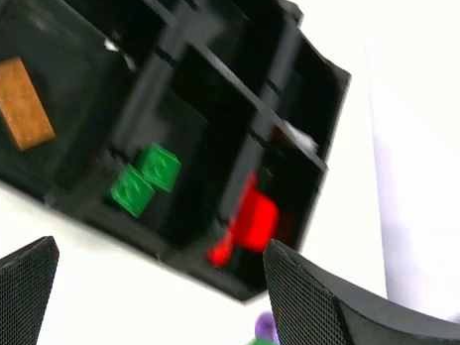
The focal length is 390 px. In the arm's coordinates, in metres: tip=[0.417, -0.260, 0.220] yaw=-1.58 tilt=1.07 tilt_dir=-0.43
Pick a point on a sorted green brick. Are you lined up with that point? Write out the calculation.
Sorted green brick: at (130, 191)
Going straight down, the gripper lands at: (14, 228)
Gap right in the picture: about 0.094 m
Gap up in the picture: about 0.034 m
Picture right, in the arm's axes = (cos(yaw), sin(yaw)) = (cos(-1.58), sin(-1.58)) = (-0.009, -1.000)
Picture up, in the arm's axes = (-sin(yaw), cos(yaw)) = (1.000, -0.009)
Move = gap right * picture right + gap up * picture up = 0.094 * (-0.009, -1.000) + 0.034 * (1.000, -0.009) = (0.033, -0.094) m
New position = tip + move = (0.417, -0.260) + (0.033, -0.094) = (0.450, -0.354) m
Distance to move = sqrt(0.033^2 + (-0.094)^2) = 0.100 m
Lined up (within 0.02 m)? 0.100 >= 0.02, so no
